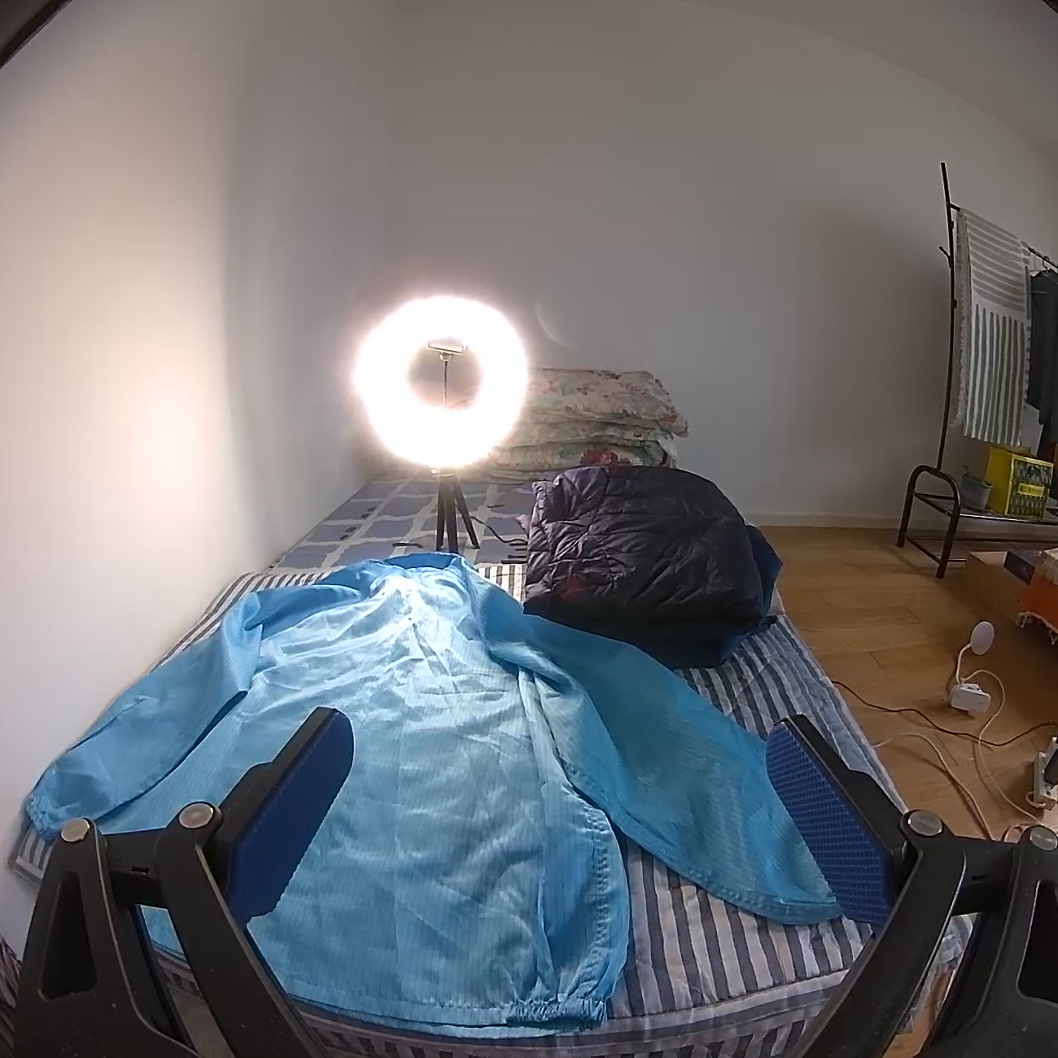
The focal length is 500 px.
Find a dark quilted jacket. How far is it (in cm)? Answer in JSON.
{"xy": [626, 545], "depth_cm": 61.9}
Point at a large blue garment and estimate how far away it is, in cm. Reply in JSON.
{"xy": [459, 894], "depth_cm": 33.5}
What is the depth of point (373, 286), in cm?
152.1
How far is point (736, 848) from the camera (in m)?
0.360
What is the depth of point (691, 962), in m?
0.270
